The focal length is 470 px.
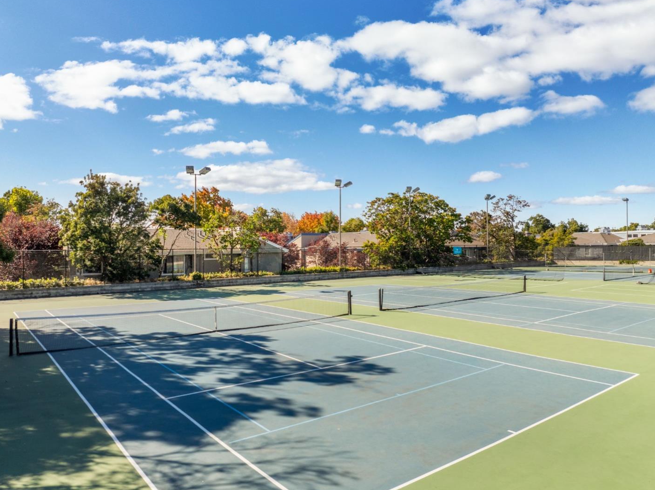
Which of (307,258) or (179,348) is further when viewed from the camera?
(307,258)

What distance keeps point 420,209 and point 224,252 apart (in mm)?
18869

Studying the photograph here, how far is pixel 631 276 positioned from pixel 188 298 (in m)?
33.9

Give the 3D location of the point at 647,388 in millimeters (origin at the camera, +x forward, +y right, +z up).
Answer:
(8775, 6034, -2706)

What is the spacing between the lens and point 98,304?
2126cm

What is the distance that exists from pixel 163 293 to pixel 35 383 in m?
17.1

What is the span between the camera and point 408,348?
11973 mm

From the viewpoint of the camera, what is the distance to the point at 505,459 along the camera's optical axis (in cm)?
591

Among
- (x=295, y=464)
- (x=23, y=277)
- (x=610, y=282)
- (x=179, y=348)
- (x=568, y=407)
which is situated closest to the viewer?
(x=295, y=464)

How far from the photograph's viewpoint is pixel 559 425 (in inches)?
274

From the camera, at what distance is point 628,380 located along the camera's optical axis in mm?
9314

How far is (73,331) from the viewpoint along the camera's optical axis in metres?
14.7

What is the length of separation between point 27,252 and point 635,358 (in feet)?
90.8

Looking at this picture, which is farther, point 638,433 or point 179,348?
point 179,348

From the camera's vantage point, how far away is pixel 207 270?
119 ft

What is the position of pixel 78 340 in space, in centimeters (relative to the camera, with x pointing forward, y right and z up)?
(1328, -710, -271)

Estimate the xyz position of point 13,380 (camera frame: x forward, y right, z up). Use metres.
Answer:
(9.35, -6.31, -2.72)

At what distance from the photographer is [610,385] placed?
8971 mm

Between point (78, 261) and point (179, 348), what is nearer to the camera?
point (179, 348)

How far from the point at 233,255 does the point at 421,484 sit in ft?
102

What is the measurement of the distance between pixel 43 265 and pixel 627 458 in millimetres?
28560

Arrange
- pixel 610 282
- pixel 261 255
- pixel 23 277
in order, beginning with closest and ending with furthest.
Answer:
pixel 23 277
pixel 610 282
pixel 261 255

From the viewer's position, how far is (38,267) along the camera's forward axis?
26262 mm
